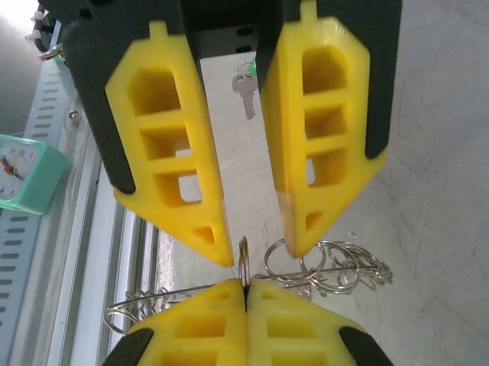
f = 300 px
teleop check: sideways distance from claw to the small green clock at (x=33, y=167)? No need to be exact. Don't use digits. Left by one hundred seventy-eight millimetres
fingertips—the small silver key at (x=245, y=84) distance? No need to be exact. Don't use digits. Two hundred fifty-three millimetres
If we only count the gripper's forward direction, how far is the small green clock at (x=33, y=167) from the fingertips? No need to be exact. Don't use digits. One hundred sixty-four millimetres
